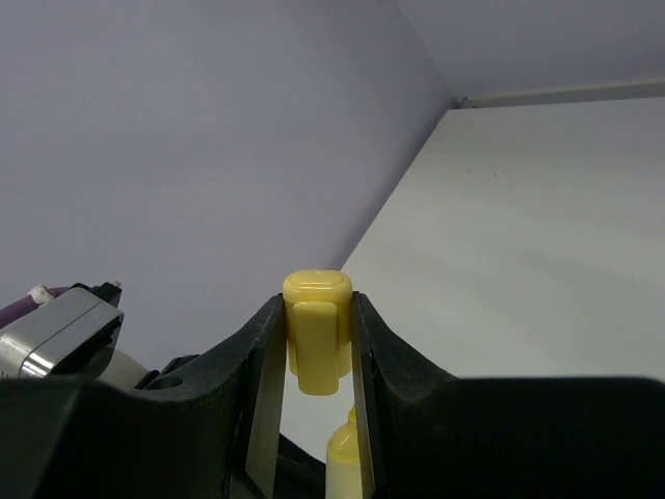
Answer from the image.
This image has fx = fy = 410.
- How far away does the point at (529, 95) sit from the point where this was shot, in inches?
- 25.8 in
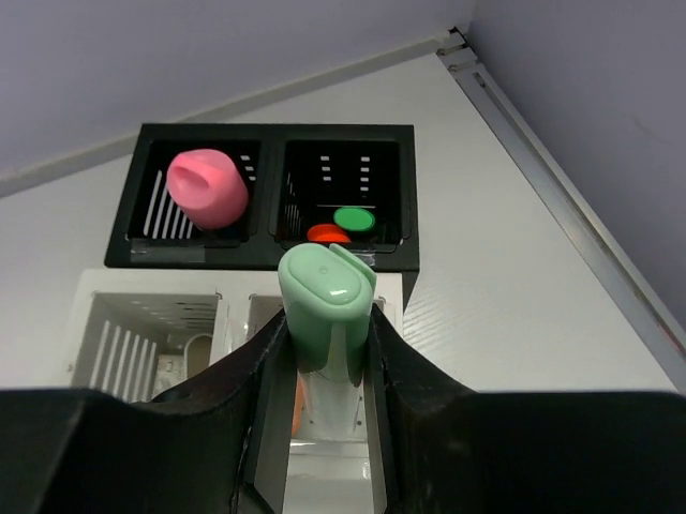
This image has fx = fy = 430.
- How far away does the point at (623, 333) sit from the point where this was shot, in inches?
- 13.9 in
